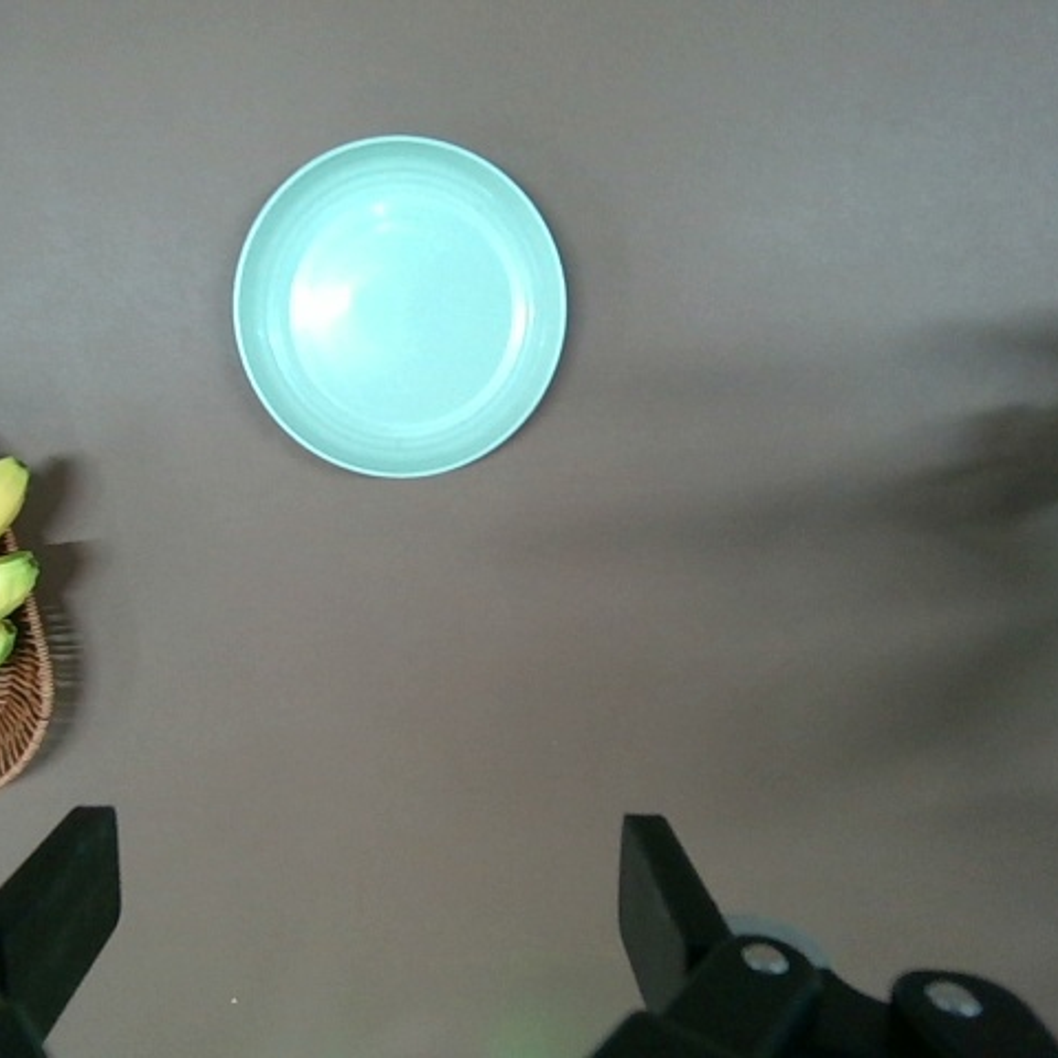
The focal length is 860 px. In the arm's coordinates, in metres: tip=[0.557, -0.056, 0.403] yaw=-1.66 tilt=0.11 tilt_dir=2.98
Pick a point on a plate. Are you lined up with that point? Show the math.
Plate: pixel (402, 281)
Where the gripper would land: (414, 512)
Error right in the image ≈ -0.004 m
Error up in the image ≈ 0.146 m
Image right, in the arm's axes = (cos(yaw), sin(yaw)) = (cos(-1.66), sin(-1.66)) = (-0.089, -0.996)
Image up, in the arm's axes = (-sin(yaw), cos(yaw)) = (0.996, -0.089)
Move = error right · image right + error up · image up = -0.004 · (-0.089, -0.996) + 0.146 · (0.996, -0.089) = (0.146, -0.009) m
New position = tip + move = (0.557, -0.056) + (0.146, -0.009) = (0.703, -0.065) m
Distance to move = √(0.146² + (-0.009)²) = 0.146 m
Lined up (within 0.02 m)? 0.146 ≥ 0.02, so no
